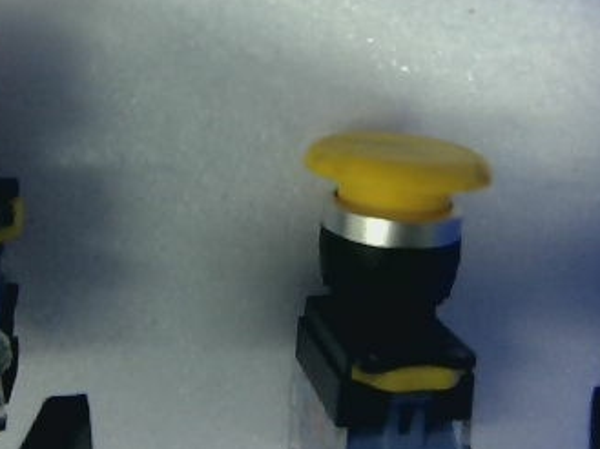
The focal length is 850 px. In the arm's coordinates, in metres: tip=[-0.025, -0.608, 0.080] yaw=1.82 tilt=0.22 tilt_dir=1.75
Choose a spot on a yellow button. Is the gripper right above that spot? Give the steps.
Yellow button: pixel (403, 177)
Spot straight below the gripper: (323, 396)
Gap right in the image ≈ 0.017 m
Gap up in the image ≈ 0.043 m
Image right, in the arm's axes = (cos(yaw), sin(yaw)) = (cos(1.82), sin(1.82)) = (-0.247, 0.969)
Image up, in the arm's axes = (-sin(yaw), cos(yaw)) = (-0.969, -0.247)
Move = gap right · image right + gap up · image up = 0.017 · (-0.247, 0.969) + 0.043 · (-0.969, -0.247) = (-0.046, 0.006) m
Goal = tip + move = (-0.025, -0.608) + (-0.046, 0.006) = (-0.071, -0.602) m
Length of the move = √((-0.046)² + 0.006²) = 0.046 m
Lined up (within 0.02 m)? 0.046 ≥ 0.02, so no
